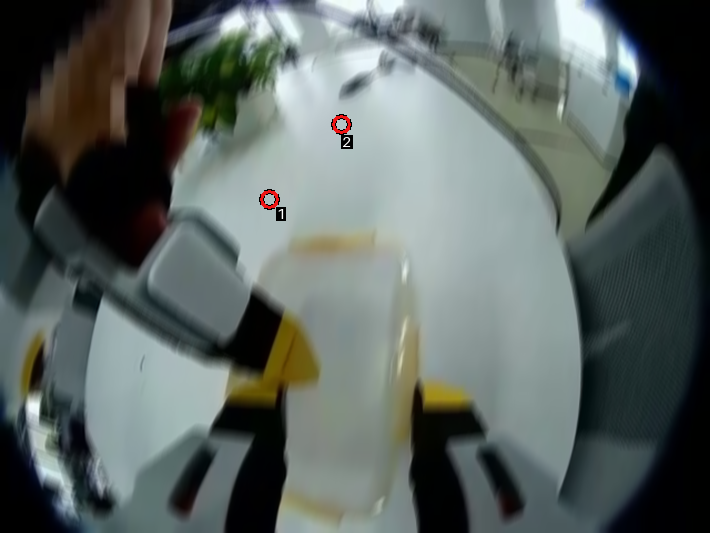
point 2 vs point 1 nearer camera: point 1
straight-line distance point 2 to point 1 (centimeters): 20
